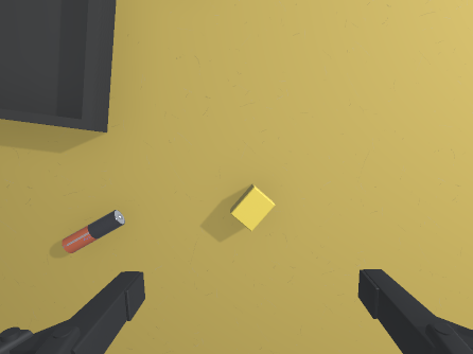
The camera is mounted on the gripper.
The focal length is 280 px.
Your fingertips get to the tray located at <13, 58> if you move the hand 18.6 cm to the left, 12.6 cm up and 11.7 cm forward.
Aiming the tool tip at the block located at <251, 208> without moving forward requires 0.1 cm to the right and 0.9 cm up.
Aligning the TCP with pixel <63, 182> requires a shift to the left.
